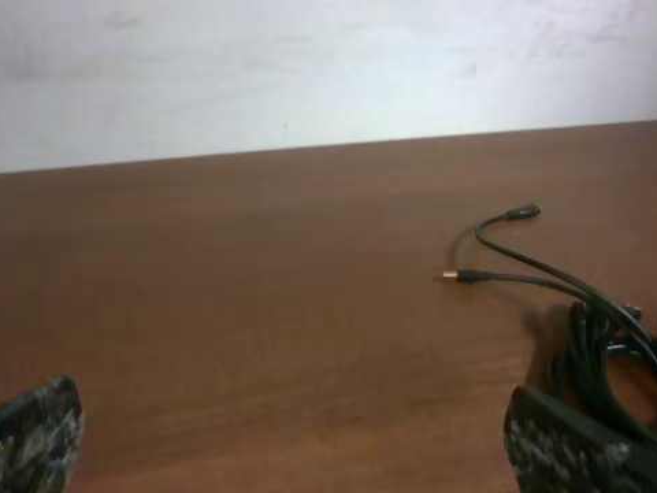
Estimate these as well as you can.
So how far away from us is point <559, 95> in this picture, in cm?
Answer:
69.4 cm
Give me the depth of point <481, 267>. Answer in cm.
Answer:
44.0 cm
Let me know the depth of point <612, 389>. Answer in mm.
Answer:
336 mm
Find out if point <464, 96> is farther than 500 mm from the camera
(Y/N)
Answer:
Y
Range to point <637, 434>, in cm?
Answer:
29.1 cm
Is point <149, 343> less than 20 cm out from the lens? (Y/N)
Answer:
N
